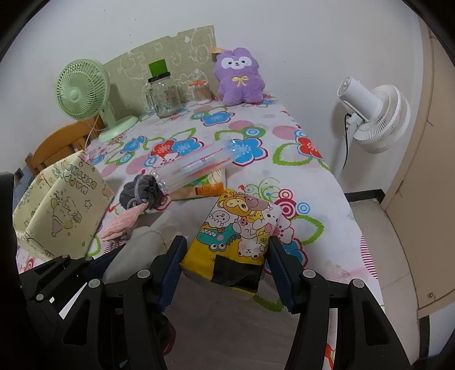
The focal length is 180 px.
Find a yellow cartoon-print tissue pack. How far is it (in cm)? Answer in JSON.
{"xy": [226, 252], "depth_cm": 10.4}
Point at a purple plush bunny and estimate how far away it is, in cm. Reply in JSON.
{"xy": [236, 71], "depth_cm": 40.8}
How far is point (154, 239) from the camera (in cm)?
12.6
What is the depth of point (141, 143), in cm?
37.8
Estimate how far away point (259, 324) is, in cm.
11.0
